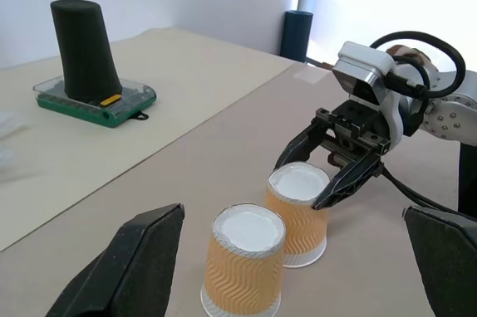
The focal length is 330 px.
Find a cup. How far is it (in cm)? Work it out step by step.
Location: (241, 291)
Endpoints: (207, 263), (282, 269)
Size in the image = √((282 − 207)² + (269 − 263)²) = 75 px
Physical size ≈ 5.5 cm
Distance from the camera = focal length × physical size ÷ size in the image = 330 × 5.5 ÷ 75 = 24.2 cm
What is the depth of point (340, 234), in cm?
35.3
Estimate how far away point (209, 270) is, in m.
0.242
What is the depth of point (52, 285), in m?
0.271
